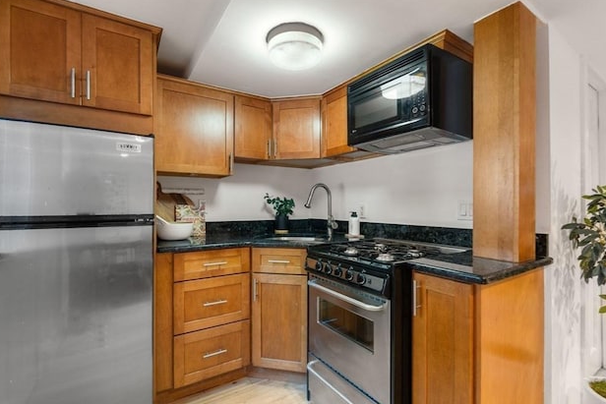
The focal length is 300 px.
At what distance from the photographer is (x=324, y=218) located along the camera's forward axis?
3.00 metres

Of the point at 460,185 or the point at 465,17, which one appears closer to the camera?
the point at 465,17

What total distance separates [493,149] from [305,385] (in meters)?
1.90

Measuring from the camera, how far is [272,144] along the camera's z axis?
2561mm

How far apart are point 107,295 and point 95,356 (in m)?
0.30

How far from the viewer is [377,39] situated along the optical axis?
5.59 feet

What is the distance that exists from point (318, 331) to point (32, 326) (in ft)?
4.71

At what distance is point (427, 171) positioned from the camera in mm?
2115

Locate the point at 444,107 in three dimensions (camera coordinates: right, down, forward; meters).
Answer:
(0.74, -0.49, 1.58)

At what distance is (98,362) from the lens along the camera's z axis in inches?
58.5

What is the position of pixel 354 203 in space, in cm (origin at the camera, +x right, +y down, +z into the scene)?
(46, 2, 267)

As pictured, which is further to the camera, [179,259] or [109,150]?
[179,259]

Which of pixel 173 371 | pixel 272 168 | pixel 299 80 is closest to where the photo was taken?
pixel 173 371

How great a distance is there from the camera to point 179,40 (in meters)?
1.87

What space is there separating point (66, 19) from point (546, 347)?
9.60ft

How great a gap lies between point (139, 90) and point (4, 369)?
4.85ft

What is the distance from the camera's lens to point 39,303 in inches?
53.2

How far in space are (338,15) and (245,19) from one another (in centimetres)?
47

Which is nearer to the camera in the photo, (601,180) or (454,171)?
(454,171)

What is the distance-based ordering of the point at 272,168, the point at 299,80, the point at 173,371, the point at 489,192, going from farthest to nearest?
the point at 272,168 > the point at 299,80 > the point at 173,371 > the point at 489,192

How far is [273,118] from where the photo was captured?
2583 mm

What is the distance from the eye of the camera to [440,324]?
1.28 m

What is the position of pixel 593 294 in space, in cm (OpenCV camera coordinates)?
(198, 63, 205)
